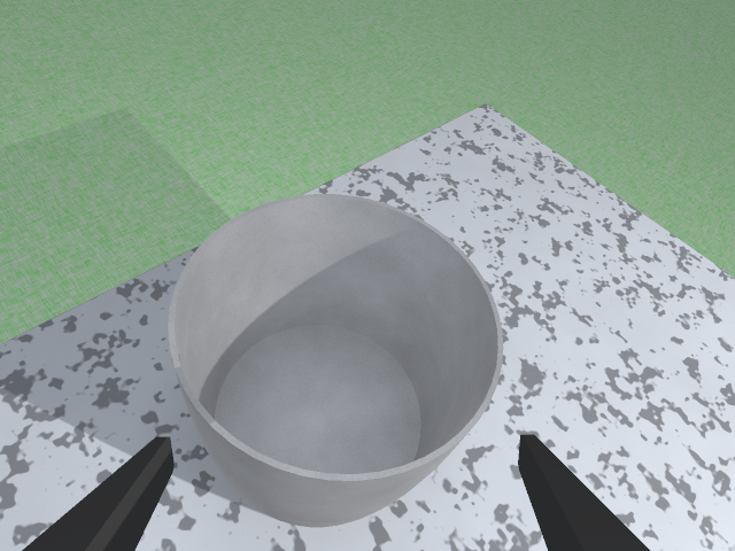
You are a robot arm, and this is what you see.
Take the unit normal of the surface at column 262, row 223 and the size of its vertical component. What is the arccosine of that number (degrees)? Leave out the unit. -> 90
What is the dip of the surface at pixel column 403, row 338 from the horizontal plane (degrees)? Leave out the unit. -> 82
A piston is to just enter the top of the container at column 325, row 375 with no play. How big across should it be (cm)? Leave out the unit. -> 12.0
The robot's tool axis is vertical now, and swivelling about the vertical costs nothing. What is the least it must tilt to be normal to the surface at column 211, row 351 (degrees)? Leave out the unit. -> 84
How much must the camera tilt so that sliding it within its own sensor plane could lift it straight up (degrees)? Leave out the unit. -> 51
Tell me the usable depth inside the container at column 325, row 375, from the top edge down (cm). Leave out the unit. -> 9.5
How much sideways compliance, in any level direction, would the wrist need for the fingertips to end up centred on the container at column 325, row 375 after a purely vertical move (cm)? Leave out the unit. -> 6.8
